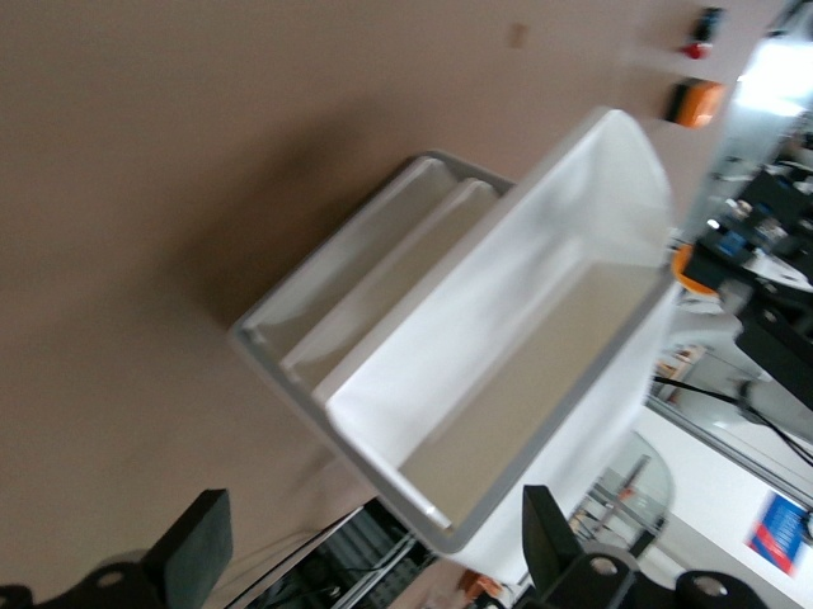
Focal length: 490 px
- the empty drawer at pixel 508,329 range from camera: 400 mm
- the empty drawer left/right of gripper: right
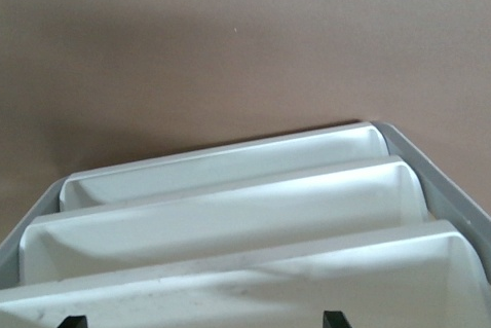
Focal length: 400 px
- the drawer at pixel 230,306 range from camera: 201 mm
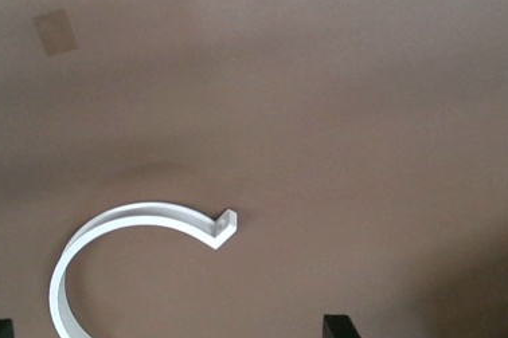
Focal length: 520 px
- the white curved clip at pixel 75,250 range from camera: 403 mm
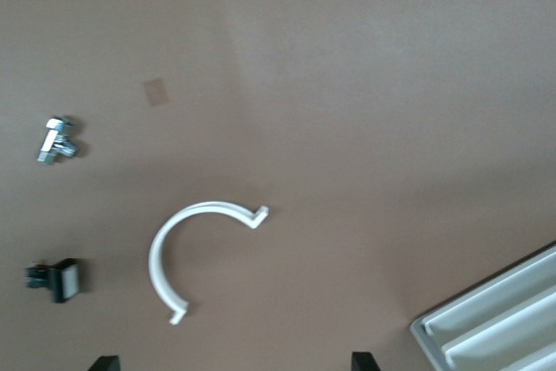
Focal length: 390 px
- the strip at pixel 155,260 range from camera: 498 mm
